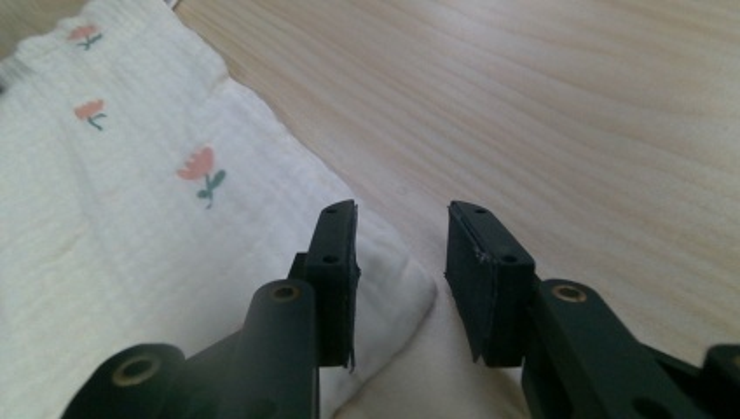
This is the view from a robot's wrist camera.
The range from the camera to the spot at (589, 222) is 11.6 centimetres.
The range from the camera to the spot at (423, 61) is 16.3 centimetres.
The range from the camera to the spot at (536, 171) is 12.8 centimetres.
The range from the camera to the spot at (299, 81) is 17.2 centimetres.
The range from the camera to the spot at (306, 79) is 17.2 centimetres.
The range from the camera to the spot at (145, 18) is 22.4 centimetres.
